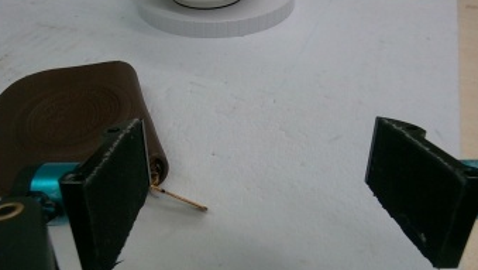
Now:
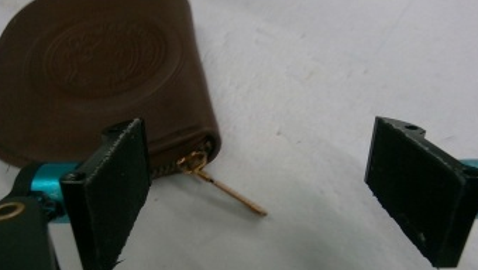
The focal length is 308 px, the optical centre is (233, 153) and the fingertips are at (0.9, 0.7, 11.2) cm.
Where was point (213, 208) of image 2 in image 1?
[168, 213]
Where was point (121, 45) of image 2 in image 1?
[86, 107]
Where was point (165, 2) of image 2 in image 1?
[116, 71]
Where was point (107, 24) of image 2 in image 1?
[73, 93]
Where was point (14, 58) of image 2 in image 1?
[4, 127]
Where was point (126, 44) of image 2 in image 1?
[89, 105]
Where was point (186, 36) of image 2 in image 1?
[134, 93]
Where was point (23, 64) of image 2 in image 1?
[11, 130]
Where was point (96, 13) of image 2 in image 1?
[63, 86]
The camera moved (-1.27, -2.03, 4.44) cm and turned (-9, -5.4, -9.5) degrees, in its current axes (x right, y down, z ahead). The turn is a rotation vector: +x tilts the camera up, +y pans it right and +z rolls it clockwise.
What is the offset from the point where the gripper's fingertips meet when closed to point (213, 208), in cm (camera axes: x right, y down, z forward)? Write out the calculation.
Match in image 1: (168, 213)
Lens distortion: small
Corrected for the turn = (168, 213) rotated by (9, 5.4, 9.5) degrees = (194, 155)
Disparity in y = 155 - 208 = -53 px
Pixels from centre = 155 - 153 = 2 px
Depth = (focal length * move down - pixels from centre * move ahead) / disparity = (308 * (-2.03) - 2 * 4.44) / (-53) = (-625.24 - 8.88) / (-53) = -634.12 / (-53) = 12.0 cm
Right of the camera = (x - centre x) * depth / focal length = (213 - 233) * 12.0 / 308 = -0.8 cm
Down from the camera = (y - centre y) * depth / focal length = (208 - 153) * 12.0 / 308 = 2.1 cm
Offset = (right, down, depth) - fingertips = (-0.8, 2.1, 12.0) - (0.9, 0.7, 11.2) = (-1.7, 1.4, 0.8) cm
Would the fingertips close on that exact spot? maybe
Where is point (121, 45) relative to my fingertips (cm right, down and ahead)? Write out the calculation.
Match in image 1: (86, 107)
Lens distortion: small
Corrected for the turn = (86, 107) rotated by (9, 5.4, 9.5) degrees = (128, 37)
Disparity in y = 37 - 45 = -8 px, too small to triangulate
Depth: about 12.5 cm
Right of the camera = (x - centre x) * depth / focal length = (121 - 233) * 12.5 / 308 = -4.5 cm
Down from the camera = (y - centre y) * depth / focal length = (45 - 153) * 12.5 / 308 = -4.4 cm
Offset = (right, down, depth) - fingertips = (-4.5, -4.4, 12.5) - (0.9, 0.7, 11.2) = (-5.4, -5.1, 1.3) cm
Would the fingertips close on that exact spot? no
